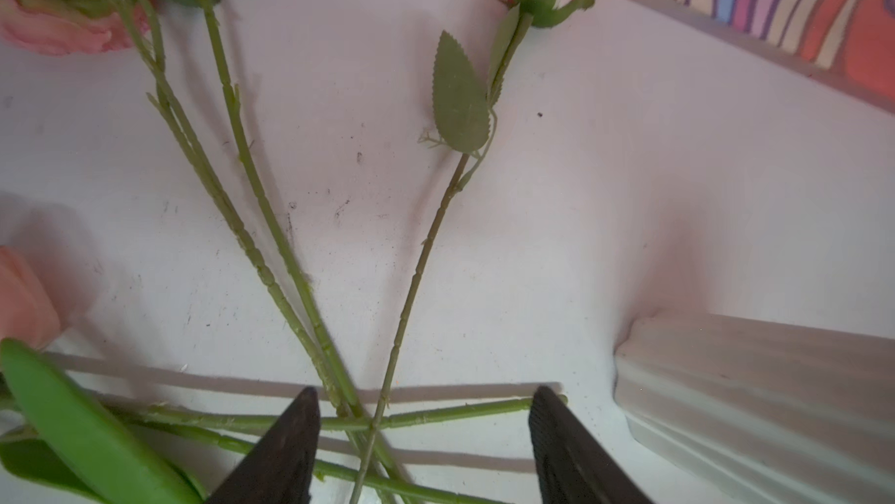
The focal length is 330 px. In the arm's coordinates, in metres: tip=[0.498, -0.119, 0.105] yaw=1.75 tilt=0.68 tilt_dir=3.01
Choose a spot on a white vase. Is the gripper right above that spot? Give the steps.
White vase: at (762, 403)
Spot straight below the gripper: (383, 351)
Gap right in the picture ~ 0.140 m
Gap up in the picture ~ -0.011 m
Picture right, in the arm's axes = (cos(yaw), sin(yaw)) = (cos(1.75), sin(1.75)) = (-0.178, 0.984)
Picture up, in the arm's axes = (-sin(yaw), cos(yaw)) = (-0.984, -0.178)
Move = gap right * picture right + gap up * picture up = 0.140 * (-0.178, 0.984) + (-0.011) * (-0.984, -0.178) = (-0.014, 0.140) m
Target = tip + move = (0.498, -0.119) + (-0.014, 0.140) = (0.484, 0.021) m
Length of the move = sqrt((-0.014)**2 + 0.140**2) = 0.141 m
Lined up (within 0.02 m)? 0.141 >= 0.02, so no
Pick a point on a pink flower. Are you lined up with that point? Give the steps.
Pink flower: at (56, 27)
Spot straight below the gripper: (383, 351)
Gap right in the picture ~ -0.149 m
Gap up in the picture ~ 0.137 m
Picture right, in the arm's axes = (cos(yaw), sin(yaw)) = (cos(1.75), sin(1.75)) = (-0.178, 0.984)
Picture up, in the arm's axes = (-sin(yaw), cos(yaw)) = (-0.984, -0.178)
Move = gap right * picture right + gap up * picture up = -0.149 * (-0.178, 0.984) + 0.137 * (-0.984, -0.178) = (-0.108, -0.171) m
Target = tip + move = (0.498, -0.119) + (-0.108, -0.171) = (0.390, -0.290) m
Length of the move = sqrt((-0.108)**2 + (-0.171)**2) = 0.202 m
Lined up (within 0.02 m)? 0.202 >= 0.02, so no
